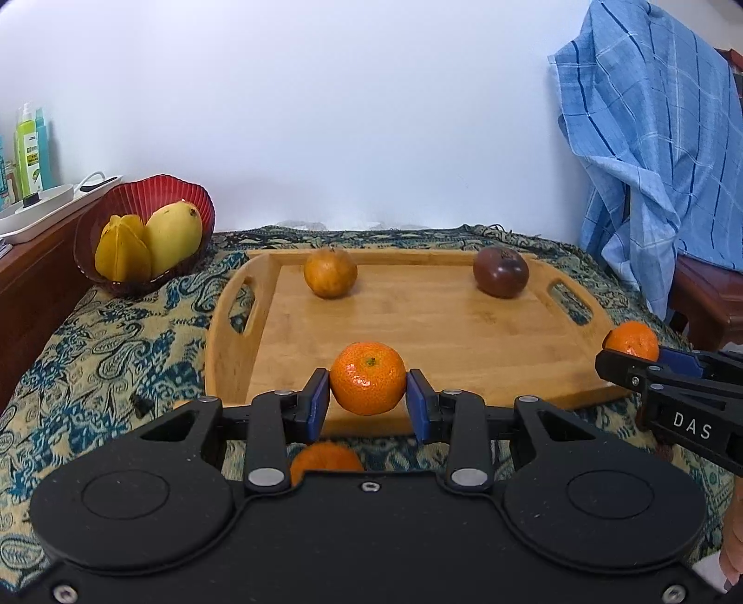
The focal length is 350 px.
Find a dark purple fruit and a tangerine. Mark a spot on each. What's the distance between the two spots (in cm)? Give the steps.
Dark purple fruit: at (501, 271), depth ≈ 34.6 cm
Tangerine: at (367, 374), depth ≈ 14.2 cm
Offset across the image ≈ 15.1 cm
Depth offset = 34.6 − 14.2 = 20.4 cm
Straight-line distance = √(offset across the image² + depth offset²) = √(15.1² + 20.4²) = 25.4 cm
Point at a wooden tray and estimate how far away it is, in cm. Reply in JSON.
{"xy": [419, 303], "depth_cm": 34.8}
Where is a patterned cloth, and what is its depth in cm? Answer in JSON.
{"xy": [114, 349], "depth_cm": 27.0}
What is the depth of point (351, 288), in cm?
36.5
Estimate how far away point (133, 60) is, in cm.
42.5
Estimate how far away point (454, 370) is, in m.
0.26
